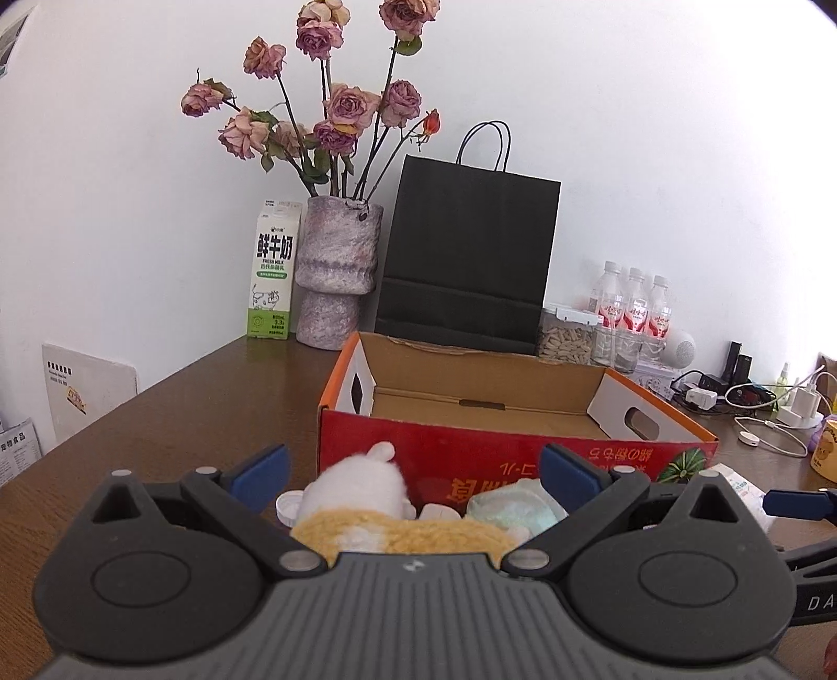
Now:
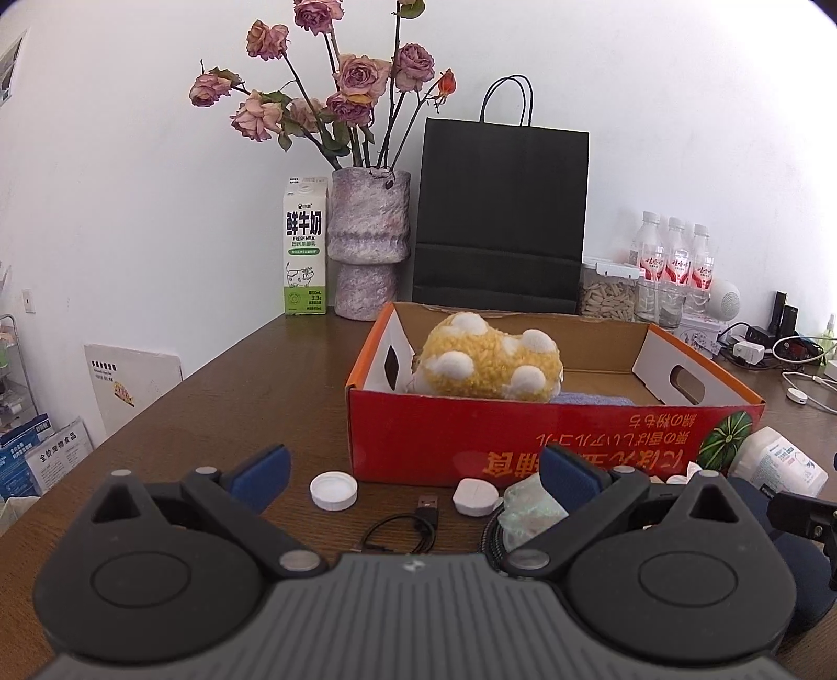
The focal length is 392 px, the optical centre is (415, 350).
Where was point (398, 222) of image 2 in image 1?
[367, 255]
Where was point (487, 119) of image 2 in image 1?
[463, 161]
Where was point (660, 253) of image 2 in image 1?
[619, 302]
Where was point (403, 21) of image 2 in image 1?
[398, 57]
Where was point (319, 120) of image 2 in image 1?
[302, 145]
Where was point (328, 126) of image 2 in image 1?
[310, 152]
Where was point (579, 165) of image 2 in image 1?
[549, 213]
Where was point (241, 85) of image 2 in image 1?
[232, 100]
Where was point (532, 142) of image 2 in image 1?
[505, 187]
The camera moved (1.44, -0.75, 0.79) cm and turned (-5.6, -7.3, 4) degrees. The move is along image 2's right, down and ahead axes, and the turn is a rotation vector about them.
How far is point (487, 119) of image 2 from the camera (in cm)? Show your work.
Same point in image 1: (463, 161)
Lens distortion: too large to triangulate
Depth: about 57.8 cm
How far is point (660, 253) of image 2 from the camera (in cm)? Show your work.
Same point in image 1: (619, 302)
Lens distortion: too large to triangulate
Depth: about 57.8 cm
